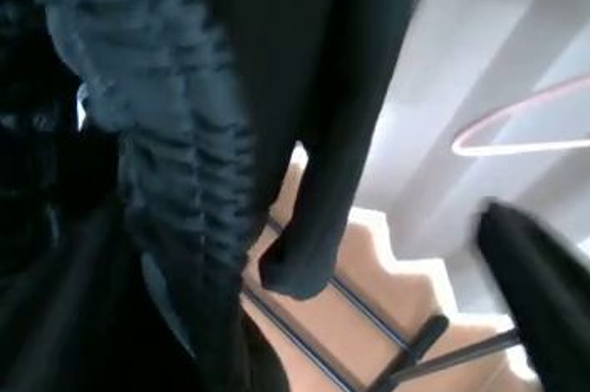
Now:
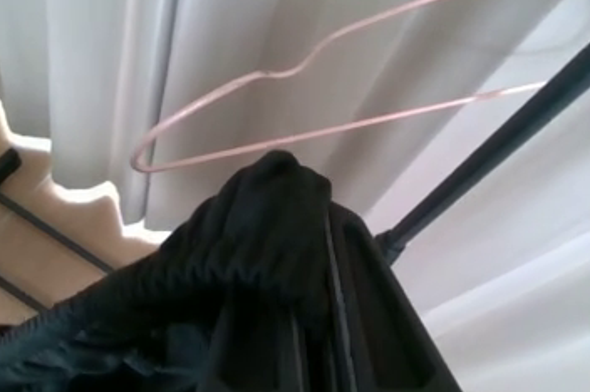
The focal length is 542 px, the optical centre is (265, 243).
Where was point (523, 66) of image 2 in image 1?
out of view
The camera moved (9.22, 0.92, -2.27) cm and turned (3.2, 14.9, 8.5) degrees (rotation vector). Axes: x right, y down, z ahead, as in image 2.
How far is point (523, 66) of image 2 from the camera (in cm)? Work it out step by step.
Match in image 1: out of view, so can't triangulate
Depth by eye ≈ 58.5 cm
